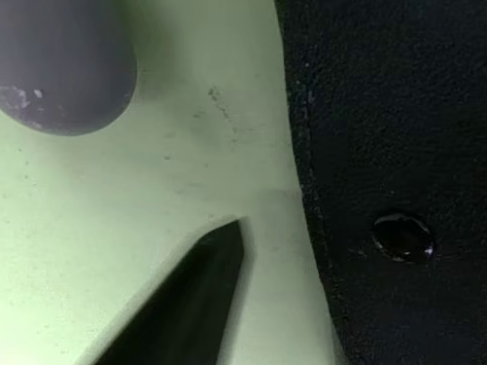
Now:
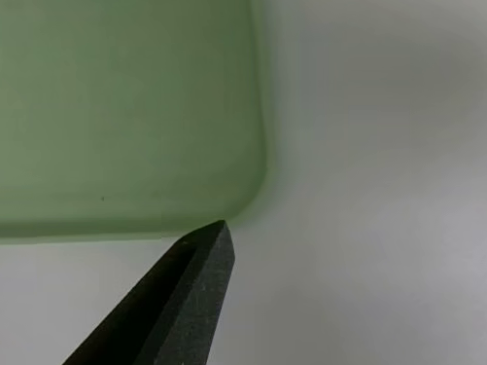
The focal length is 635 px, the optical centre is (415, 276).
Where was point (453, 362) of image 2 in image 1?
out of view
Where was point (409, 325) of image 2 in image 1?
out of view
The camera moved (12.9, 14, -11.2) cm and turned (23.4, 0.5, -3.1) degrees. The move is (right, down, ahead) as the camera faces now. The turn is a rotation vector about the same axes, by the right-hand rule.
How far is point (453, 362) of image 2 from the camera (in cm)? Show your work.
In image 1: out of view, so can't triangulate
Depth ≈ 27.3 cm
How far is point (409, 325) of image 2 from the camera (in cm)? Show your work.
In image 1: out of view, so can't triangulate
Depth ≈ 27.0 cm
